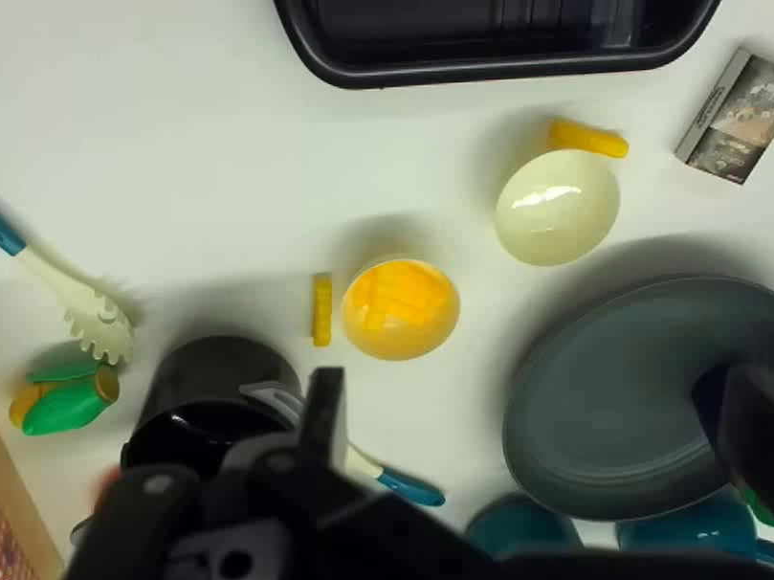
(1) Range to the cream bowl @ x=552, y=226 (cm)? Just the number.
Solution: 47.6
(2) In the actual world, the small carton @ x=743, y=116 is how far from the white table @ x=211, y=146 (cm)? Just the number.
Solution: 33.4
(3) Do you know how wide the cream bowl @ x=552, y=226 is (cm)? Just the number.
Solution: 8.2
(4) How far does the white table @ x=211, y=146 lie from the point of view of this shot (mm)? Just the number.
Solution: 430
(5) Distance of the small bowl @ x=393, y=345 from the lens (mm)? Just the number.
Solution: 500
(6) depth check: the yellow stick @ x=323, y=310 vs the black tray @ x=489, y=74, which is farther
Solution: yellow stick
